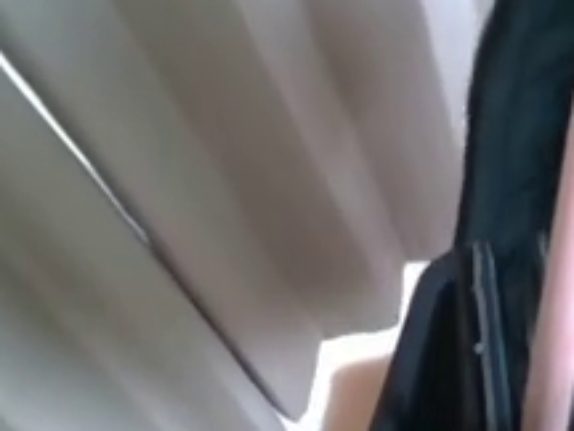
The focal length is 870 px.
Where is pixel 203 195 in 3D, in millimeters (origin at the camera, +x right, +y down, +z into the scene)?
(-90, -20, 1037)

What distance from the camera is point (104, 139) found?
0.921 meters

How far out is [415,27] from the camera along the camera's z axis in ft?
3.469

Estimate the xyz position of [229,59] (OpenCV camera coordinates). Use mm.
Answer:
(-53, -159, 952)

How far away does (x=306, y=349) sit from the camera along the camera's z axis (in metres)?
1.288

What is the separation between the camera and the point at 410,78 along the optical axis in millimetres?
1102

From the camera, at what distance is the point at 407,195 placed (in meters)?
1.229

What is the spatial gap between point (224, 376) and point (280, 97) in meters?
0.398

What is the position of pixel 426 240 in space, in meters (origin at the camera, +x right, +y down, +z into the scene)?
(0.212, 0.039, 1.289)

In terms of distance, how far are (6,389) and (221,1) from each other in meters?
0.488

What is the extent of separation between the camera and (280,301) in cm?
121.1

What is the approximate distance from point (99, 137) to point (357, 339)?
0.590 meters

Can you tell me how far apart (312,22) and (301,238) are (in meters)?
0.302

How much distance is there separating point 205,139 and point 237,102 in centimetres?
5.4

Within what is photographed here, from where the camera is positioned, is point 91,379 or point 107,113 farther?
point 91,379

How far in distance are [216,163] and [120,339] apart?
0.806ft

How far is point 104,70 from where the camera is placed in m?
0.880

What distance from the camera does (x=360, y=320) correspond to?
4.343 feet

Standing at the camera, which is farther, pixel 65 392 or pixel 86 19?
pixel 65 392

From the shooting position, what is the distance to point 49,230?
0.943m
